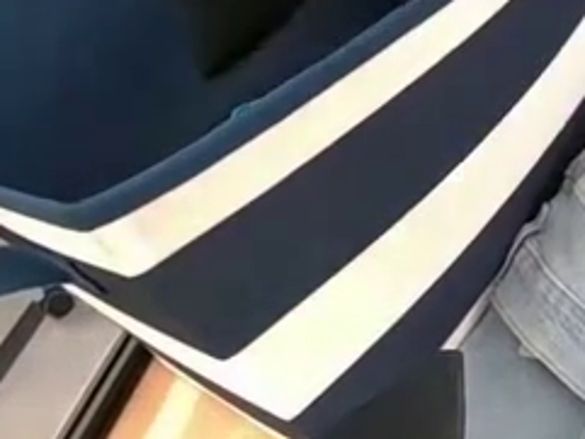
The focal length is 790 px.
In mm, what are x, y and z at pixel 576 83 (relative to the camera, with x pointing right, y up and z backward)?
(170, 83, -454)

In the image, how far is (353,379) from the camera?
0.423 m

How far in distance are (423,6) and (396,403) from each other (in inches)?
9.79

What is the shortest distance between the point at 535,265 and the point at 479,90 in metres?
0.137

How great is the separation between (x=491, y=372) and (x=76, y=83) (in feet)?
1.012

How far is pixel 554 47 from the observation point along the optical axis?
406mm

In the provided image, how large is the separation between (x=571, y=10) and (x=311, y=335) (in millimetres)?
219

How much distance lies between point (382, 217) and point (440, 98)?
0.200 feet

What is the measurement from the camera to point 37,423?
200.4 centimetres

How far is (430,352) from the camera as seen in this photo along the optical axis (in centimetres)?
47.0

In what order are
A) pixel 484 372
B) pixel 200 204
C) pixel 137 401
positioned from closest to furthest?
1. pixel 200 204
2. pixel 484 372
3. pixel 137 401

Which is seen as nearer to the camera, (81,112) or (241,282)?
(241,282)

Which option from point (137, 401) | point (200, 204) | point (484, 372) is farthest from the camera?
point (137, 401)

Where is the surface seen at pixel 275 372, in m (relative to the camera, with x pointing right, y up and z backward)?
(-0.006, -0.071, -0.377)

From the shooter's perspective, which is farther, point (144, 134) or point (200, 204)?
point (144, 134)

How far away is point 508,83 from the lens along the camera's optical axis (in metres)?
0.383

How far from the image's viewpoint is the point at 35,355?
2167mm

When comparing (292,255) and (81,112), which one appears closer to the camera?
(292,255)

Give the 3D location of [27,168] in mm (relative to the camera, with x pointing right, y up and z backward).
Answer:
(-149, 29, -513)

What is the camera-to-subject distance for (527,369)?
45.5 cm

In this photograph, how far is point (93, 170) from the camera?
53.9 cm

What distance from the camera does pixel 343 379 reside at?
41.6 centimetres

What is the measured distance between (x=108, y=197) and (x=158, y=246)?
0.027 metres
